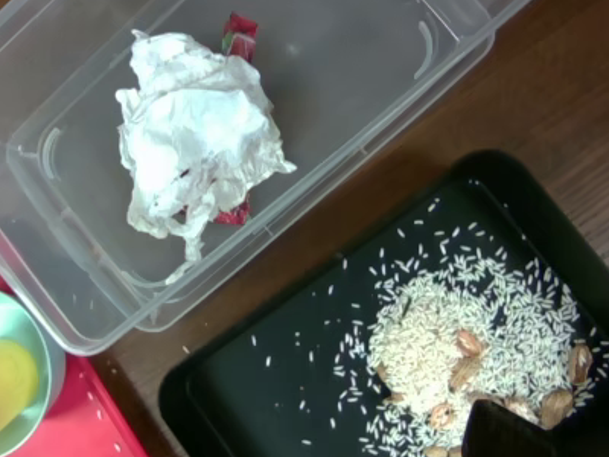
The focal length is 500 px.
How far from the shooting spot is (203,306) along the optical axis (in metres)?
0.35

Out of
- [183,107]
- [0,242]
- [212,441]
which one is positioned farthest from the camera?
[212,441]

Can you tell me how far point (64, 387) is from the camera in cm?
34.2

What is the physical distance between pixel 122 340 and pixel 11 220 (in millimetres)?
120

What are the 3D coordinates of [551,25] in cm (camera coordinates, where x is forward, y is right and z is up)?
(36.2, 16.3, 13.6)

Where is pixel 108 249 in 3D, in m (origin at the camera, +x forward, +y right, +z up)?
(0.347, -0.144, -0.015)

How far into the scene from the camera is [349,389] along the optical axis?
34.4 cm

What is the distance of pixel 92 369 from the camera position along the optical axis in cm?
33.2

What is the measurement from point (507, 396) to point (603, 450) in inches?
2.18

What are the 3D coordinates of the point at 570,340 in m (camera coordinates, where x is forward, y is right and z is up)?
(0.347, 0.169, -0.073)

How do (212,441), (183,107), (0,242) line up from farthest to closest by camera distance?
(212,441), (183,107), (0,242)

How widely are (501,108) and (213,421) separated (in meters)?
0.29

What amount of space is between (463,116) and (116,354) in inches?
11.72

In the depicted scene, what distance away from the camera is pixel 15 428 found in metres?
0.29

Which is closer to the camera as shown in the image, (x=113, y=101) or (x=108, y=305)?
(x=108, y=305)

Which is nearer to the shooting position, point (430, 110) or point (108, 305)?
point (108, 305)

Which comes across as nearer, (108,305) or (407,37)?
(108,305)

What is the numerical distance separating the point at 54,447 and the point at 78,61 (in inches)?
11.27

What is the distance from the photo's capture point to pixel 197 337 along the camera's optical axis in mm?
348

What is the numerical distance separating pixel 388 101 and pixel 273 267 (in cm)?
14.0

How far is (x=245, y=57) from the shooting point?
32.5 centimetres

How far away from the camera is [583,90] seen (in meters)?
0.36

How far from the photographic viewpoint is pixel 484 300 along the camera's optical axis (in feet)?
1.14
